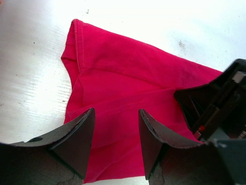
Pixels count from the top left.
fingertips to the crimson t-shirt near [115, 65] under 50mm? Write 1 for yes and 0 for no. 0
